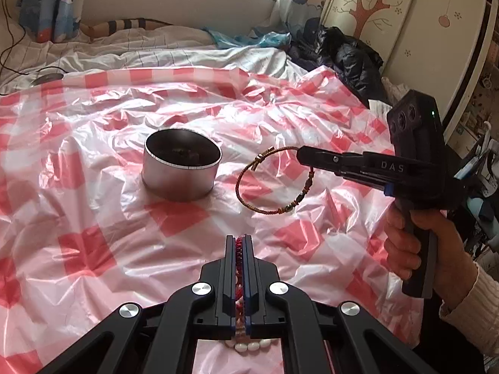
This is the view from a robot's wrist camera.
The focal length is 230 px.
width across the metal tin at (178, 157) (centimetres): 9
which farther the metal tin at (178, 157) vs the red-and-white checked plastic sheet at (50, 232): metal tin
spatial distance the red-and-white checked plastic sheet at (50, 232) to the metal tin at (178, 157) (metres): 0.19
